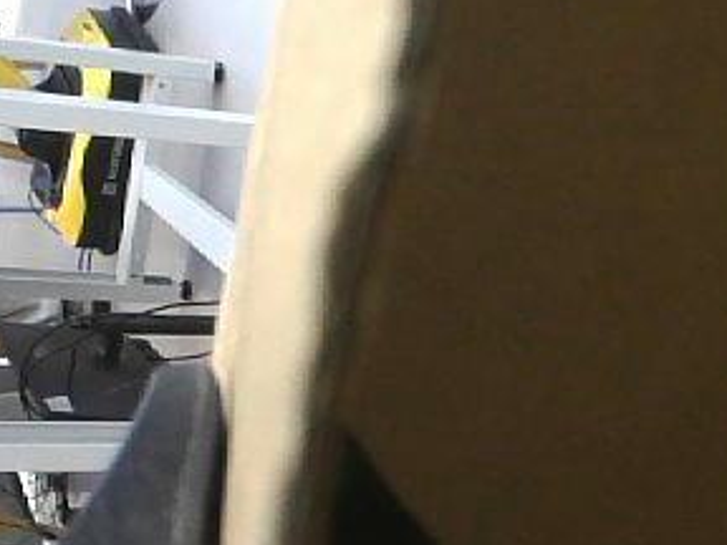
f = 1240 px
> For point (289, 526) and point (69, 344), whose distance to the camera is larger?
point (69, 344)
> Could you work out the distance between point (135, 457) and point (193, 508)?
approximately 0.9cm
> Estimate the distance between the camera and point (193, 508).
approximately 9.1cm
> Estimate how far from the lens point (198, 397) is.
approximately 10.8cm
> What distance is there between point (69, 344) and point (289, 526)?
approximately 238.4cm
> Estimate, in the real 3D scene, the distance from point (92, 291) to point (198, 397).
approximately 278.5cm
> Along the viewing direction, how far away is point (135, 457)?
approximately 9.8cm
> I want to know how far point (92, 291) is from the camera.
approximately 282.6cm
